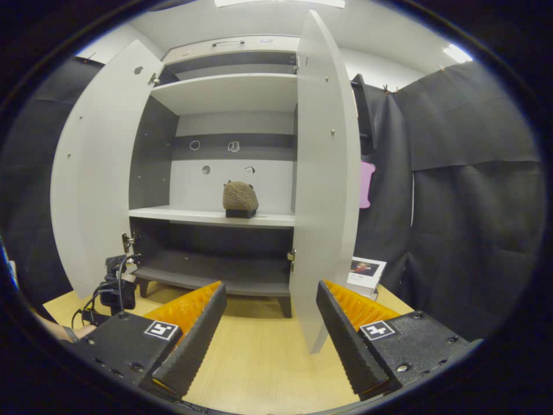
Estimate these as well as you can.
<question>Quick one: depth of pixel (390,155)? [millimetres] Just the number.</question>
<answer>897</answer>
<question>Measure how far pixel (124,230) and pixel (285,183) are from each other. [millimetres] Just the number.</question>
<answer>564</answer>
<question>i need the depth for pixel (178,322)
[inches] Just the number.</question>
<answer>2.9</answer>
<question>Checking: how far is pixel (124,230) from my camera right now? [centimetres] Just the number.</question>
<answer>37.0</answer>
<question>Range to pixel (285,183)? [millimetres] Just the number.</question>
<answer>673</answer>
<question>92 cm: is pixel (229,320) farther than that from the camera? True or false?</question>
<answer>false</answer>
